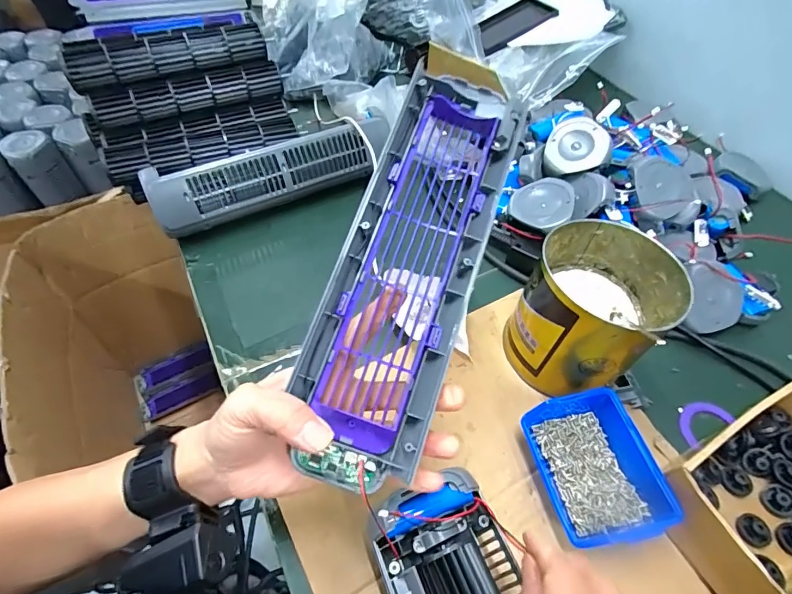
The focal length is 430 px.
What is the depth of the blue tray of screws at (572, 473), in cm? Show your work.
Endpoints: (564, 395), (633, 542)
Actual size ≈ 13.5 cm
Size in pixels = √((633 − 564)² + (542 − 395)²) = 162 px
Distance from the camera = focal length × actual size / size in pixels = 430 × 13.5 / 162 = 35.8 cm
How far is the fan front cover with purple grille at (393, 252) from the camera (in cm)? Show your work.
Endpoints: (461, 81), (334, 484)
Actual size ≈ 27.5 cm
Size in pixels = √((461 − 334)² + (484 − 81)²) = 423 px
Distance from the camera = focal length × actual size / size in pixels = 430 × 27.5 / 423 = 28.0 cm
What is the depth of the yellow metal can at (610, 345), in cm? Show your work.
Endpoints: (515, 308), (691, 307)
Actual size ≈ 16.6 cm
Size in pixels = √((691 − 515)² + (308 − 307)²) = 176 px
Distance from the camera = focal length × actual size / size in pixels = 430 × 16.6 / 176 = 40.6 cm
